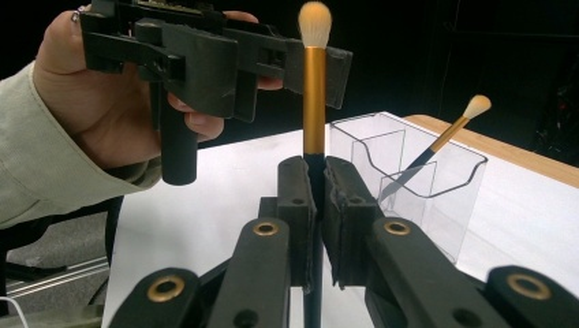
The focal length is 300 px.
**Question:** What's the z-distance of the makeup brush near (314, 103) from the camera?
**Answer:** Around 8 centimetres.

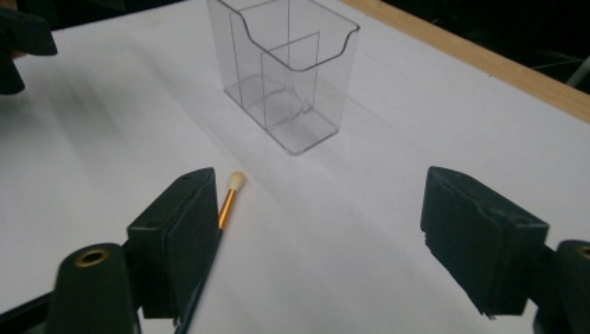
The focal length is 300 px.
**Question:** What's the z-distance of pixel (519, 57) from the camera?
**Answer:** Around 141 centimetres.

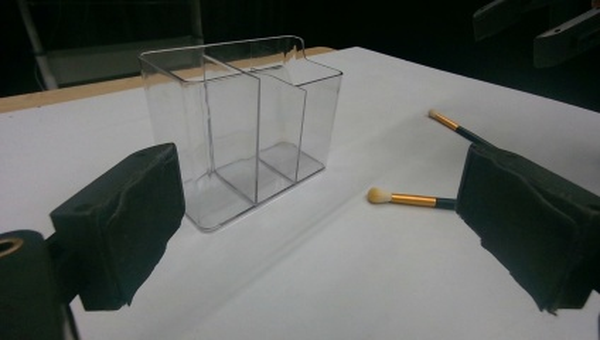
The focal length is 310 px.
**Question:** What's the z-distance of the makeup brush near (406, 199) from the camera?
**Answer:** Around 24 centimetres.

